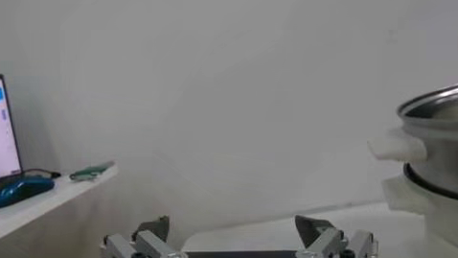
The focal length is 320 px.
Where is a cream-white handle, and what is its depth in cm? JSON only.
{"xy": [396, 146], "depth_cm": 32.6}
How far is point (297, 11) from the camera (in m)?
0.610
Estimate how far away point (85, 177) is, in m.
0.549
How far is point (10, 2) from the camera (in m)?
0.750
